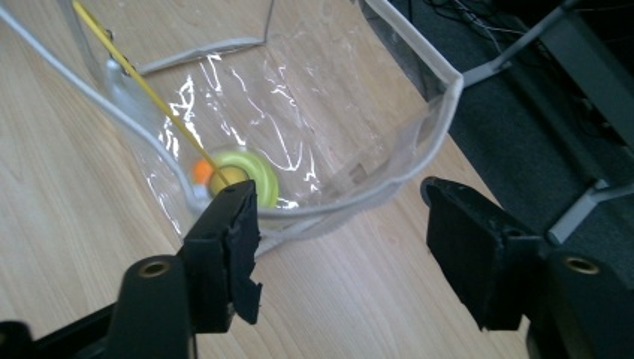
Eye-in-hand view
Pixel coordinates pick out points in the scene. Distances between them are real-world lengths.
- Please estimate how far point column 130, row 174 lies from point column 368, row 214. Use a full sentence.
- Point column 130, row 174 and point column 368, row 214 are 26.4 centimeters apart.
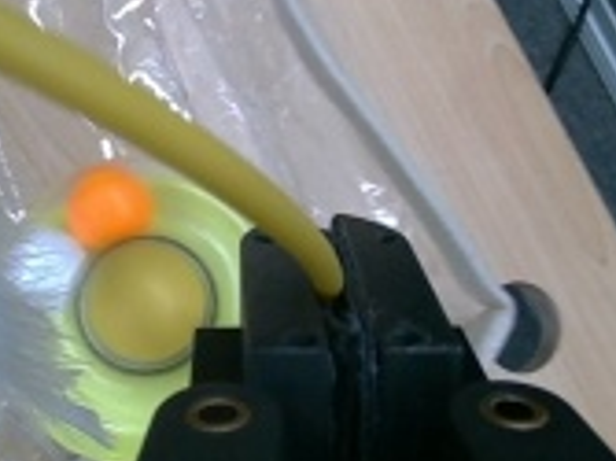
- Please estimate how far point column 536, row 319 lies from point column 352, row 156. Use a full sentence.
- Point column 536, row 319 and point column 352, row 156 are 13.9 centimeters apart.
